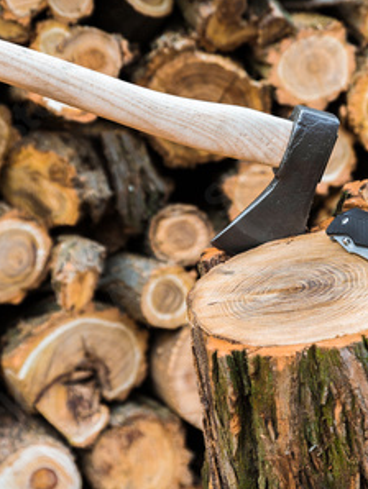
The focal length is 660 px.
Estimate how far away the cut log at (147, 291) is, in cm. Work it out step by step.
Edges: (100, 281), (186, 305)
Actual size ≈ 31.7 cm
Size in pixels = √((186 - 100)² + (305 - 281)²) = 89 px
Distance = focal length × actual size / size in pixels = 660 × 31.7 / 89 = 235.1 cm
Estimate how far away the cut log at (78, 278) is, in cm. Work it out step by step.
Edges: (75, 234), (75, 312)
Actual size ≈ 25.7 cm
Size in pixels = 312 - 234 = 78 px
Distance = focal length × actual size / size in pixels = 660 × 25.7 / 78 = 217.5 cm
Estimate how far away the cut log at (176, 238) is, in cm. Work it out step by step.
Edges: (146, 234), (214, 233)
Actual size ≈ 25.3 cm
Size in pixels = √((214 - 146)² + (234 - 233)²) = 68 px
Distance = focal length × actual size / size in pixels = 660 × 25.3 / 68 = 245.6 cm
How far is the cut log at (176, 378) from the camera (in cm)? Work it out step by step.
Edges: (185, 326), (201, 430)
Actual size ≈ 38.7 cm
Size in pixels = √((201 - 185)² + (430 - 326)²) = 105 px
Distance = focal length × actual size / size in pixels = 660 × 38.7 / 105 = 243.3 cm
